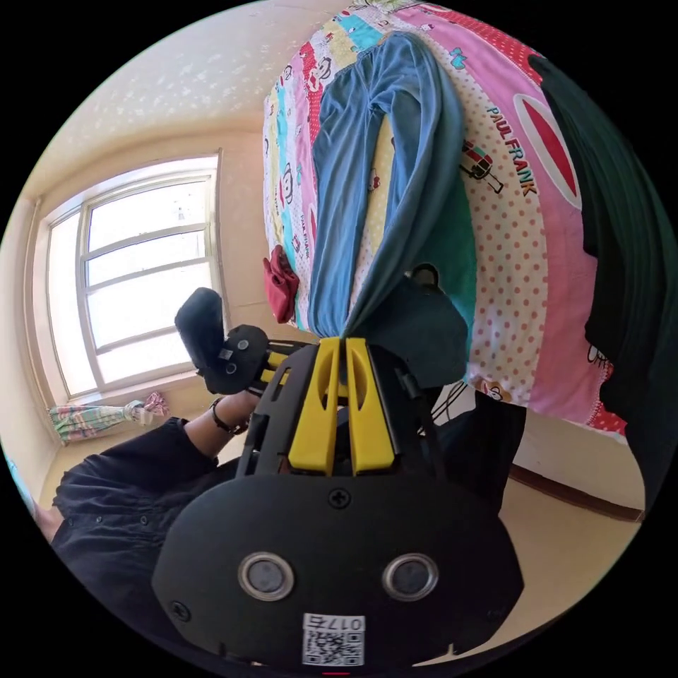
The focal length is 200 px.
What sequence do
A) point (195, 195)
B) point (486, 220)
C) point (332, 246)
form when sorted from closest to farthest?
point (486, 220), point (332, 246), point (195, 195)

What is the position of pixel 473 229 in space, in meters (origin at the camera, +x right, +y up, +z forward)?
(0.189, 0.165, 0.209)

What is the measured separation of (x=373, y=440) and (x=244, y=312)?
5.054 feet

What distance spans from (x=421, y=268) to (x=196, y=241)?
5.744ft

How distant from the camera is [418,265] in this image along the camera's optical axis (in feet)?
0.974

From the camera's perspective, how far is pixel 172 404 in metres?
1.232

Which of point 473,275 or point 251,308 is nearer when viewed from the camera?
point 473,275

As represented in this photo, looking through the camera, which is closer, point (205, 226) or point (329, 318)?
point (329, 318)

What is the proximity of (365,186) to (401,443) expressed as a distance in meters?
0.443

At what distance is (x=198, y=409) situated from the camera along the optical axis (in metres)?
1.360

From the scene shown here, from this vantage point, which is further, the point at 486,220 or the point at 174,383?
the point at 174,383

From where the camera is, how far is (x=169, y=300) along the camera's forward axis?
1.235 m

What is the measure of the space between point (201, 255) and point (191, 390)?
110.2cm

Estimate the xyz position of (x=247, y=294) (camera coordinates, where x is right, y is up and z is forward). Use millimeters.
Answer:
(-688, 395, 1361)

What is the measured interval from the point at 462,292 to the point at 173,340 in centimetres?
189.9

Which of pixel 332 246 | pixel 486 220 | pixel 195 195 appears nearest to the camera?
pixel 486 220

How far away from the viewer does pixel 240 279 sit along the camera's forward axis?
130.4 cm

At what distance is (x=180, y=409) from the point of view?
127.3 cm

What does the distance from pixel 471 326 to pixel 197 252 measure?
1.837 metres

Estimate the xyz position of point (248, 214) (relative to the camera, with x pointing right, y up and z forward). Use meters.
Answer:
(-0.672, 0.979, 1.174)

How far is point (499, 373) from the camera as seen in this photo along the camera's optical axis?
8.43 inches

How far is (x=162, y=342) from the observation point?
126.4 centimetres

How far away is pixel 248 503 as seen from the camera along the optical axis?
0.041m
